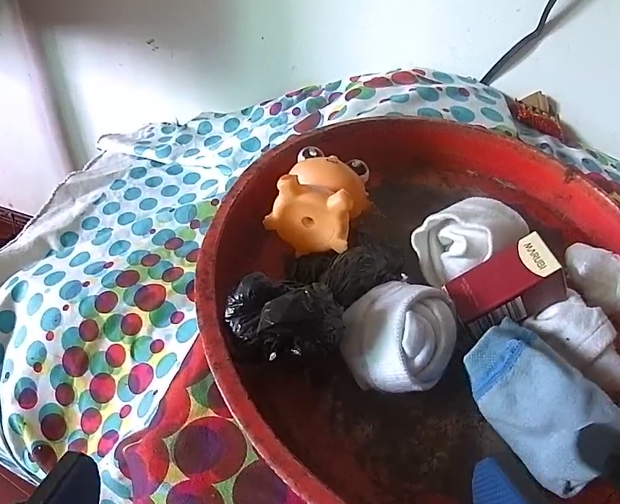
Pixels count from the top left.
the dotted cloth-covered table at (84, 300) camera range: 36.0 cm
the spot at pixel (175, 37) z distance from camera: 54.7 cm
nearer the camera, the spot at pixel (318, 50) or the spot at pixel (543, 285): the spot at pixel (543, 285)
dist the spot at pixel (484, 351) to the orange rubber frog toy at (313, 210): 11.5 cm
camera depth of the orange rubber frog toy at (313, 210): 24.2 cm
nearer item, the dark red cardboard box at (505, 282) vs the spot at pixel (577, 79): the dark red cardboard box at (505, 282)
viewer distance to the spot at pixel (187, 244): 41.3 cm
